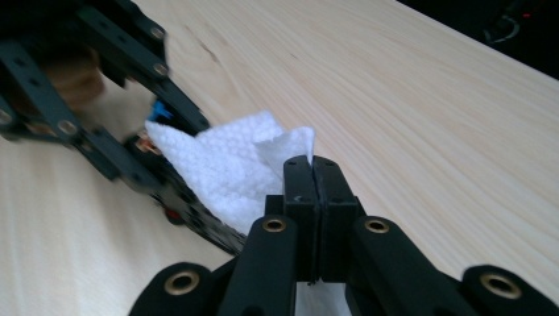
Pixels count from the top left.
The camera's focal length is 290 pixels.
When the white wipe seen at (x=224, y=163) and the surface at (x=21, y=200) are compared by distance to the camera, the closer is the white wipe seen at (x=224, y=163).
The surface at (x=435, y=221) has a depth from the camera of 19 centimeters.
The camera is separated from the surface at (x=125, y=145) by 14 centimeters.
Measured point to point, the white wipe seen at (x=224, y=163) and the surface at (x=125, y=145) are 6 centimeters apart.
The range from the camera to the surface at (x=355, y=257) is 7 centimeters.
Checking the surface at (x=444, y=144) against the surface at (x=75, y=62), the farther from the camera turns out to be the surface at (x=444, y=144).
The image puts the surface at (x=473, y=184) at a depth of 22 centimeters.
